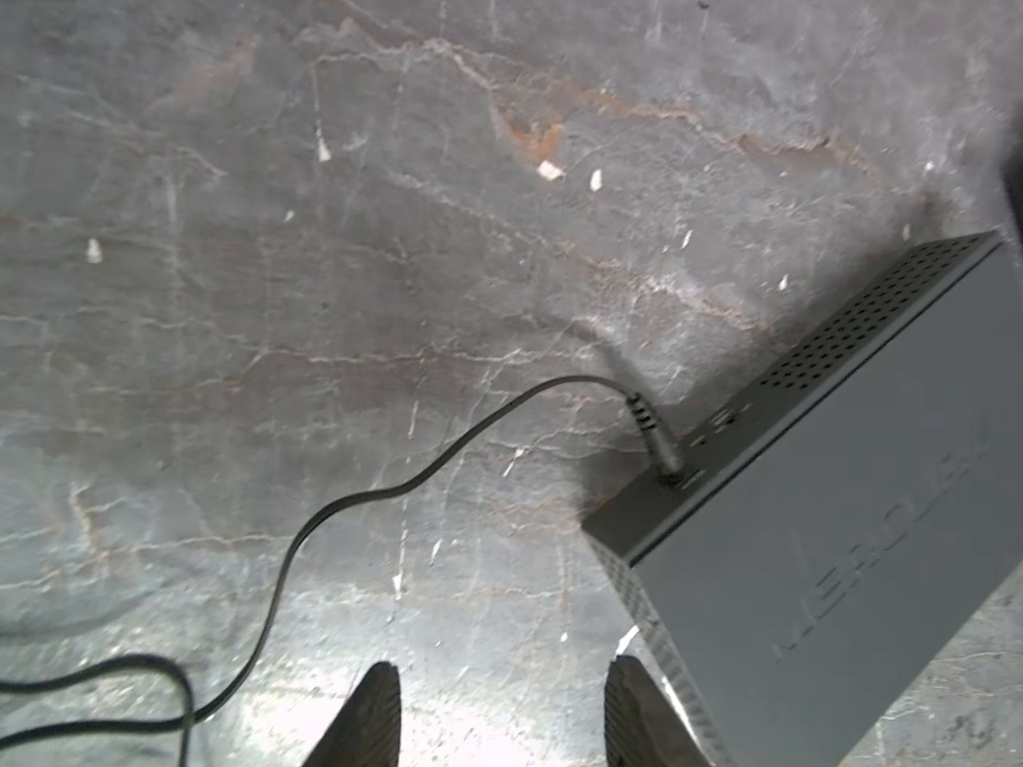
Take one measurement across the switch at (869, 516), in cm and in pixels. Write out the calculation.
Real size ≈ 10.8 cm
Edges: (756, 378), (960, 626)
Apparent size = √((960 - 756)² + (626 - 378)²) = 321 px
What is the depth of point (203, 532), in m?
0.12
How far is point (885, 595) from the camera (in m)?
0.16
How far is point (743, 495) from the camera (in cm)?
14.1
